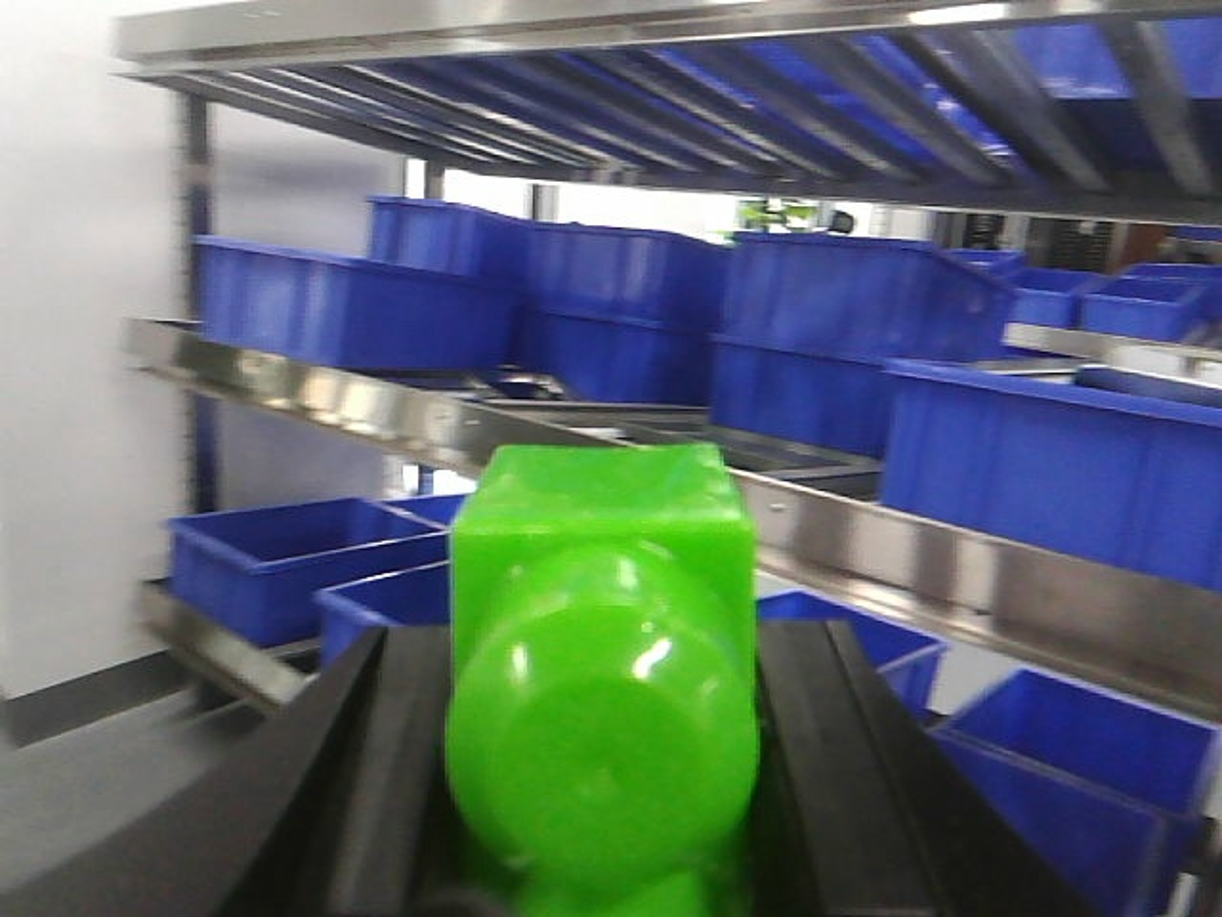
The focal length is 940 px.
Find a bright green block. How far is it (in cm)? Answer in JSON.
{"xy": [596, 669], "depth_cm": 8.7}
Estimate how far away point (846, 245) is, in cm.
132.0
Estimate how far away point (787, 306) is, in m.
1.402
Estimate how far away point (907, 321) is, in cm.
132.9
